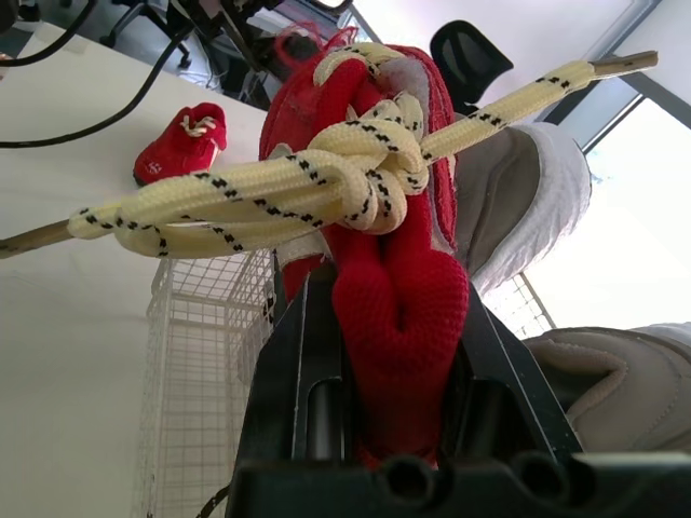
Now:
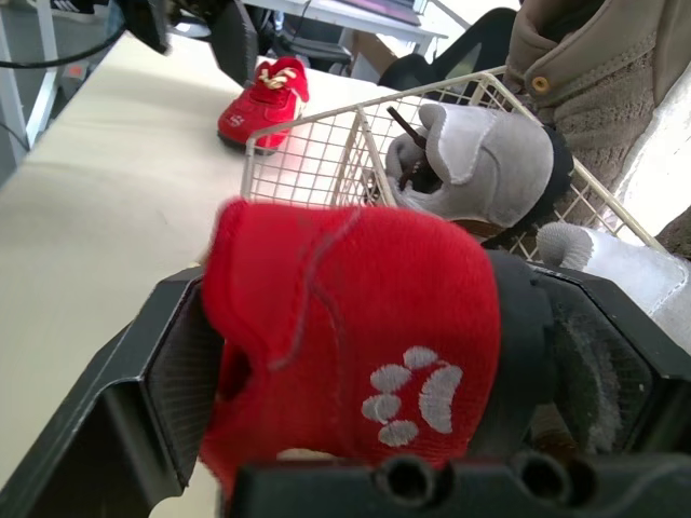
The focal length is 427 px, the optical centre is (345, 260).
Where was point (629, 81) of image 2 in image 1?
hidden
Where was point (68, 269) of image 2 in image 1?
out of view
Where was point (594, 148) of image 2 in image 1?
hidden
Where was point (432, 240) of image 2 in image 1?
moved
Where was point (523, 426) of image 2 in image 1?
on the gripper
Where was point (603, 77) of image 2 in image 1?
hidden
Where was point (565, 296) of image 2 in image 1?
on the gripper
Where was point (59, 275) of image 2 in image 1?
out of view
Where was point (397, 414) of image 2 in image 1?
out of view
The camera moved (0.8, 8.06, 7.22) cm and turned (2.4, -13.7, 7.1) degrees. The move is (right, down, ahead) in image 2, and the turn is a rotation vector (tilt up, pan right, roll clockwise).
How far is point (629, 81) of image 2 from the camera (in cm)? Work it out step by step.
In image 1: hidden, so can't triangulate
Depth by eye ≈ 18.2 cm
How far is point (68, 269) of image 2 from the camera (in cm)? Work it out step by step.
In image 1: out of view, so can't triangulate
Depth by eye ≈ 28.5 cm
